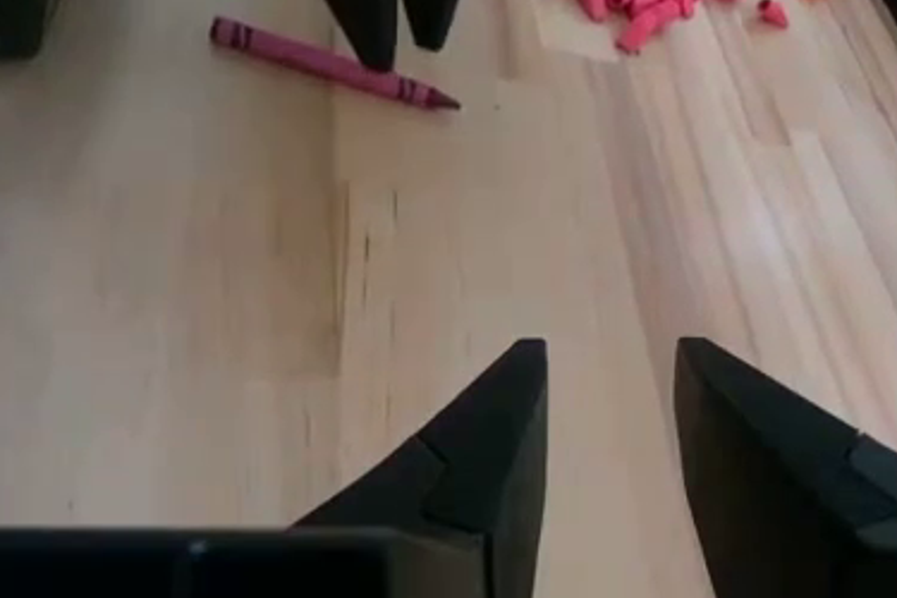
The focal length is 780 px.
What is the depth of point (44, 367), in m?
0.193
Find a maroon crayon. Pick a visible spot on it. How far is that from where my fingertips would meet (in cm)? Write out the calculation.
Where the fingertips would meet: pixel (621, 362), depth: about 10.9 cm
Maroon crayon: pixel (233, 34), depth: about 27.3 cm
Ahead = object depth - fingertip depth = 27.3 - 10.9 = 16.4 cm
Right of the fingertips: about -12.1 cm
Down from the fingertips: about -8.8 cm
Distance = sqrt(ahead^2 + right^2 + down^2) = sqrt(16.4^2 + (-12.1)^2 + (-8.8)^2) = 22.2 cm
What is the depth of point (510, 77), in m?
0.331
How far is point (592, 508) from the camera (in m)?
0.236
